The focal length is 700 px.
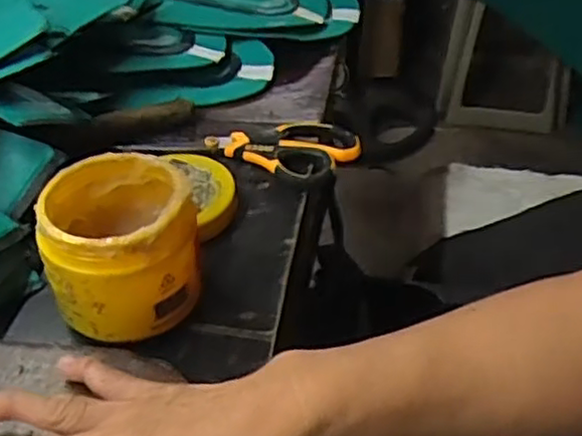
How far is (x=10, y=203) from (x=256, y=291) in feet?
0.632

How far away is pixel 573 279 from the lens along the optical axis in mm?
364

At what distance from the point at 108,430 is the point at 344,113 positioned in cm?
165.9

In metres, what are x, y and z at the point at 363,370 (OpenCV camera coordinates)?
(0.033, 0.070, 0.321)

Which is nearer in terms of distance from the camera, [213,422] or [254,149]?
[213,422]

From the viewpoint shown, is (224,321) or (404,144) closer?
(224,321)

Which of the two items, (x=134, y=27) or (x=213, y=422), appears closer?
(x=213, y=422)

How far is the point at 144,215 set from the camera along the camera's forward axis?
0.463m

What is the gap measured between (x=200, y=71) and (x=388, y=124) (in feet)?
4.324

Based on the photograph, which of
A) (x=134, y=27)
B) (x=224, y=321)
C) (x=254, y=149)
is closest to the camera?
(x=224, y=321)

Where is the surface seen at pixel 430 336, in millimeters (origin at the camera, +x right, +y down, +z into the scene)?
(67, 57, 340)

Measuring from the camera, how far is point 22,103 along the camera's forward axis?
0.533m

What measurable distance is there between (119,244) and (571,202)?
65.8 centimetres

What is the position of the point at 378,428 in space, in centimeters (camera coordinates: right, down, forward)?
(4.0, 9.5, 31.8)

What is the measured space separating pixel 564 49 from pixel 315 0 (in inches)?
47.65

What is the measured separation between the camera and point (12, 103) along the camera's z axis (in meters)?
0.527

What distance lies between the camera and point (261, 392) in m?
0.317

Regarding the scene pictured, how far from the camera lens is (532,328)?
33.7 centimetres

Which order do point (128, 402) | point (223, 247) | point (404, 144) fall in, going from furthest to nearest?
point (404, 144), point (223, 247), point (128, 402)

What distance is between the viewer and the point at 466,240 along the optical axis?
0.833 m

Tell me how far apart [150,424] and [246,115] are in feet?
1.223

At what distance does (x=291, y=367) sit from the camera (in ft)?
1.070

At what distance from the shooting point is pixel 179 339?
16.97 inches
